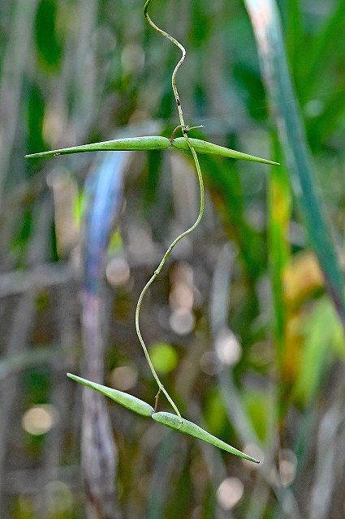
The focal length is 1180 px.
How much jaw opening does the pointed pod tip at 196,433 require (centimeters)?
I'd estimate 0.5 cm.

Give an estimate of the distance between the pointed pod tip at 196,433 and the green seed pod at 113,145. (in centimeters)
It's about 11.7 cm.

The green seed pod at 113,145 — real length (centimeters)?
My estimate is 5.6 cm.

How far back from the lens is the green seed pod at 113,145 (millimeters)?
Close to 440 mm.

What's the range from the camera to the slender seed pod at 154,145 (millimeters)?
That's 458 mm.

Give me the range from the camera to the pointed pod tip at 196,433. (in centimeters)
The camera is 46.0 cm from the pointed pod tip at 196,433.

